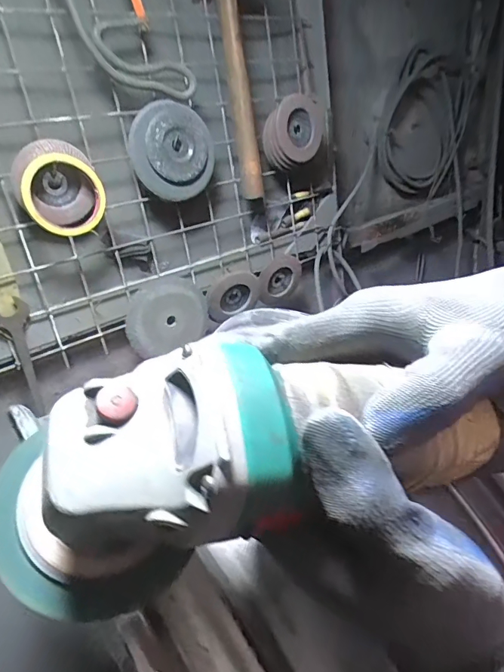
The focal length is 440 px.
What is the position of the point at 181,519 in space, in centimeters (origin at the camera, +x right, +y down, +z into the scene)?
(-2.5, 6.4, 15.6)

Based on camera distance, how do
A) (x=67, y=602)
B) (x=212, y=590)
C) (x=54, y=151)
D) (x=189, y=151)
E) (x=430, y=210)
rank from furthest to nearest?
1. (x=430, y=210)
2. (x=189, y=151)
3. (x=54, y=151)
4. (x=212, y=590)
5. (x=67, y=602)

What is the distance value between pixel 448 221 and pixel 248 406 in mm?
1072

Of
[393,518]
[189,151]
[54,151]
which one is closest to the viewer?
[393,518]

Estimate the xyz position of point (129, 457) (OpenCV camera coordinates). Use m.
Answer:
(-0.045, 0.045, 0.163)

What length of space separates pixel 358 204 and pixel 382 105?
0.668 feet

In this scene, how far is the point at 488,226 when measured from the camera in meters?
1.205

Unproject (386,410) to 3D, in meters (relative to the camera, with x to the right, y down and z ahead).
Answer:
(0.054, 0.030, 0.178)

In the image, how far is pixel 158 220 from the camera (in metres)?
0.645

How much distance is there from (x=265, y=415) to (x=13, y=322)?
0.487m

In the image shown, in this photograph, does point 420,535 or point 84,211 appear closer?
point 420,535

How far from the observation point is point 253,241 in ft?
2.439

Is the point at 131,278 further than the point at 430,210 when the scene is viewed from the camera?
No

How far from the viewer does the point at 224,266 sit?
2.352 ft

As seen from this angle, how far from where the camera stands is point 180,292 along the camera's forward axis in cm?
66.3

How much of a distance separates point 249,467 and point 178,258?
0.561m

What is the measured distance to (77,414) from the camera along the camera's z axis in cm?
17.2

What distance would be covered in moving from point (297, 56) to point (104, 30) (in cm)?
30.8

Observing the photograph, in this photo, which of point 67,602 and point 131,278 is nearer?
point 67,602

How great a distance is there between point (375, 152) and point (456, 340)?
2.867 feet

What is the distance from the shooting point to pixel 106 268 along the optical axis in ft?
2.039

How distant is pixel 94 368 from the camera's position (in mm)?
670

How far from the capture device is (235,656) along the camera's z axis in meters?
0.211
